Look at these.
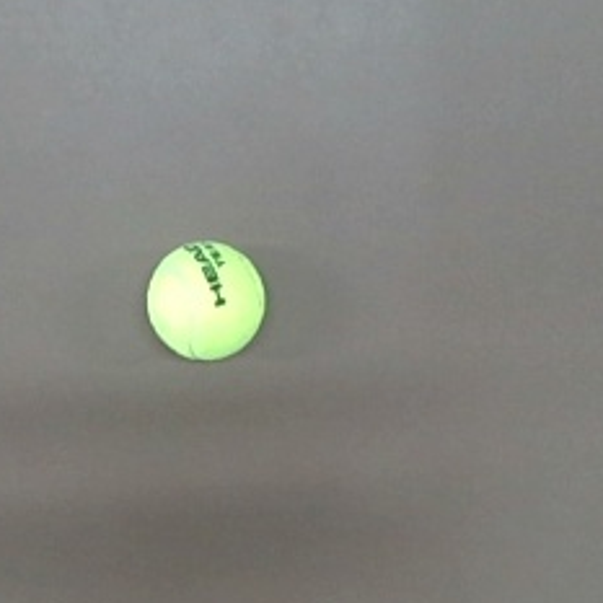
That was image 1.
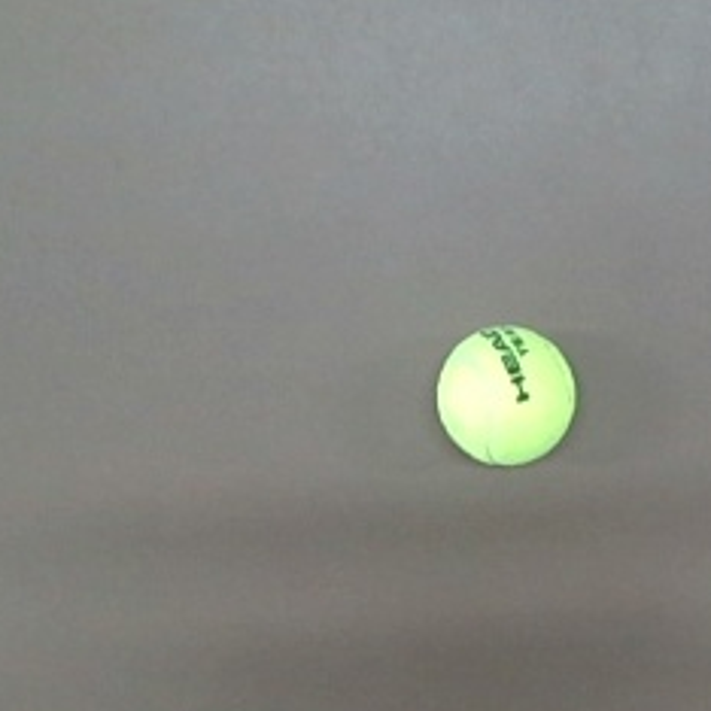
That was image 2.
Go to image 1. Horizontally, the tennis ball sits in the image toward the left.
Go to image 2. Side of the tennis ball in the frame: right.
